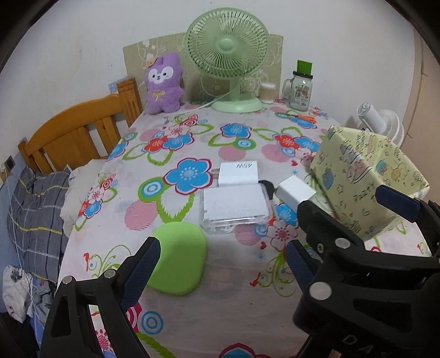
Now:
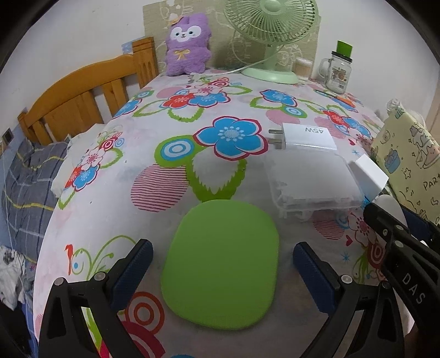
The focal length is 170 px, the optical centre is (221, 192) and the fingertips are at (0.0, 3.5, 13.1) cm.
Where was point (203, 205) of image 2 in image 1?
[165, 225]
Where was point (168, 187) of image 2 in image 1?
[146, 215]
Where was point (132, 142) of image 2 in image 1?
[123, 184]
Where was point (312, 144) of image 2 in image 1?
[238, 178]
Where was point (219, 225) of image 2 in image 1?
[172, 236]
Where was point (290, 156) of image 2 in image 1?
[217, 191]
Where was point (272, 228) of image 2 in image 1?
[202, 239]
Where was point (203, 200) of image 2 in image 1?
[165, 222]
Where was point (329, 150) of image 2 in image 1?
[251, 181]
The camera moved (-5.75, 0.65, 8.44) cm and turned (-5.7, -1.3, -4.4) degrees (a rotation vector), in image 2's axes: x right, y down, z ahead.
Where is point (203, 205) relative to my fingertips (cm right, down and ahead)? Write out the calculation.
In image 1: (165, 225)
Lens distortion: too large to triangulate
Depth ≈ 12.5 cm
Right of the camera = (x - centre x) · depth / focal length = (203 - 221) · 12.5 / 170 = -1.3 cm
Down from the camera = (y - centre y) · depth / focal length = (205 - 192) · 12.5 / 170 = 1.0 cm
From the fingertips = (right, down, depth) - fingertips = (-1.3, 1.0, 12.5) - (0.0, 3.5, 13.1) = (-1.3, -2.5, -0.6) cm
Is that point where the fingertips would close? no
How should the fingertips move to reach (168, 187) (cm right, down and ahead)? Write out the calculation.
In image 1: (146, 215)
Lens distortion: too large to triangulate
Depth ≈ 14.4 cm
Right of the camera ≈ -4.7 cm
Down from the camera ≈ -0.4 cm
From the fingertips = (right, down, depth) - fingertips = (-4.7, -0.4, 14.4) - (0.0, 3.5, 13.1) = (-4.7, -3.9, 1.3) cm
Is that point where the fingertips would close? no
